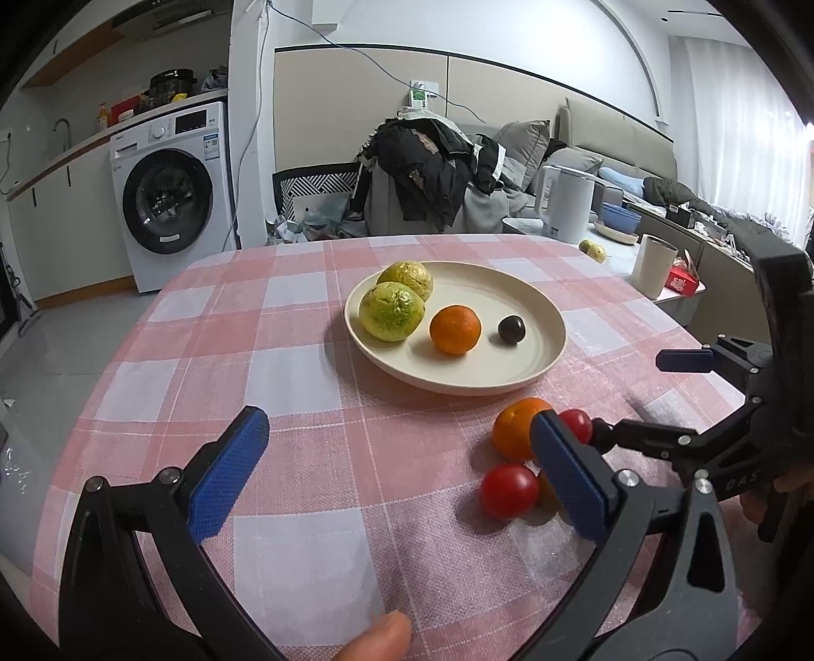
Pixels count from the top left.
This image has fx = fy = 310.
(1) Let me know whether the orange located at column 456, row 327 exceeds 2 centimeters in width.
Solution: Yes
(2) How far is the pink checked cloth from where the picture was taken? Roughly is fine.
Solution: The depth is 14 centimeters.
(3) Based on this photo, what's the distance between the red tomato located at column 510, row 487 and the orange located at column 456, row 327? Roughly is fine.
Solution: Approximately 13 centimeters.
